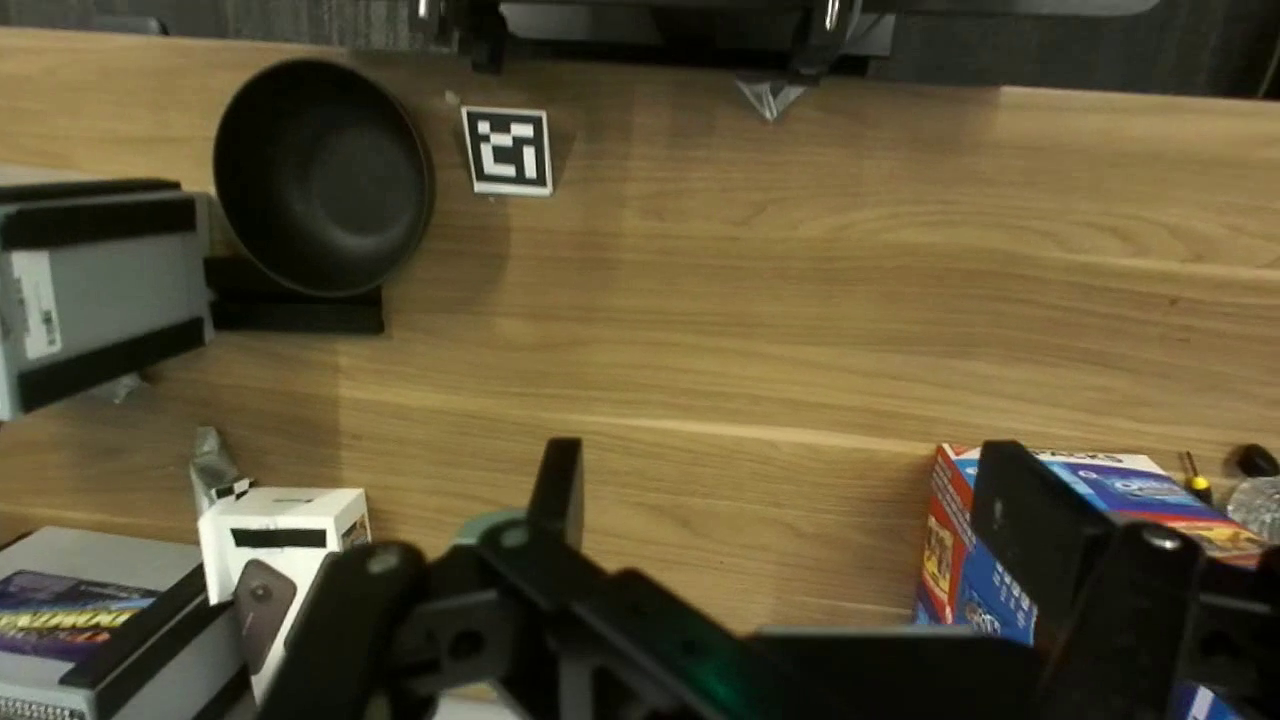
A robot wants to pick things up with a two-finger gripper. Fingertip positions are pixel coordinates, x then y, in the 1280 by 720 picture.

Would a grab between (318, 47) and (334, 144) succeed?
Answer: Yes

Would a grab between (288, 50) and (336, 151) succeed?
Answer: Yes

